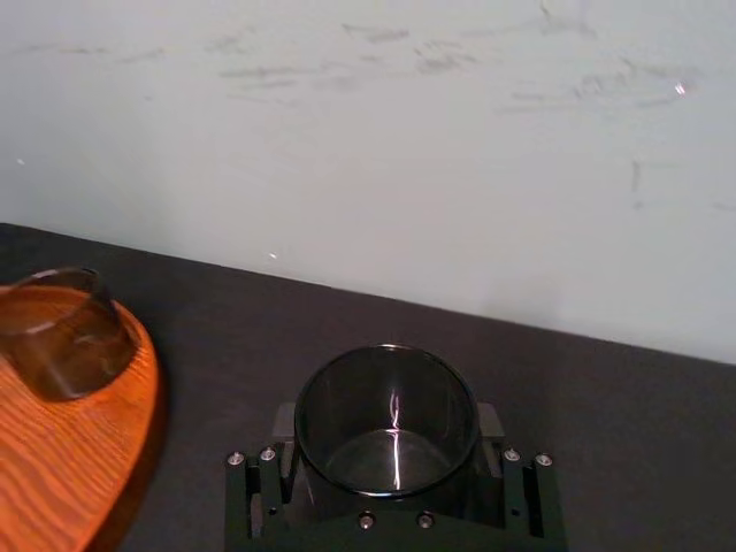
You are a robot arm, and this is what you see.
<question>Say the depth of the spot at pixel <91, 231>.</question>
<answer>491 mm.</answer>
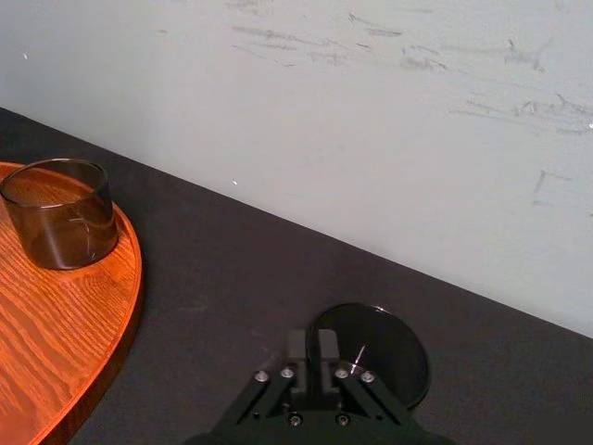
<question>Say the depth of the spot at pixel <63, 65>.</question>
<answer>417 mm.</answer>
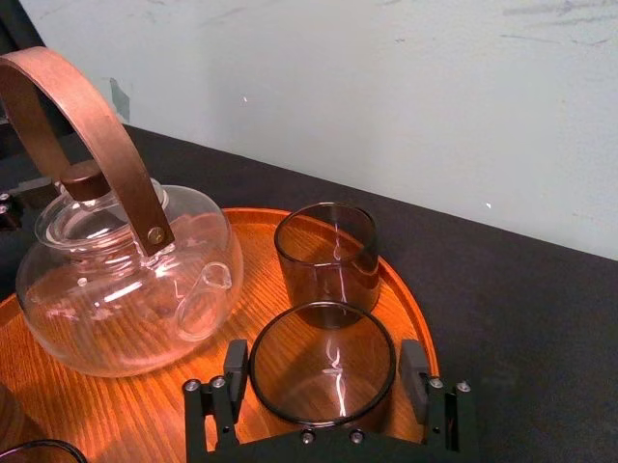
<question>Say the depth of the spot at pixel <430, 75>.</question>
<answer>311 mm.</answer>
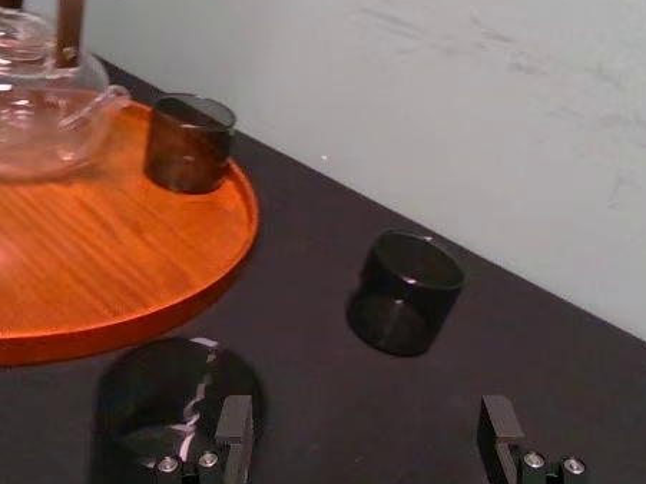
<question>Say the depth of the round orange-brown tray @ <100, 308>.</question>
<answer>324 mm.</answer>
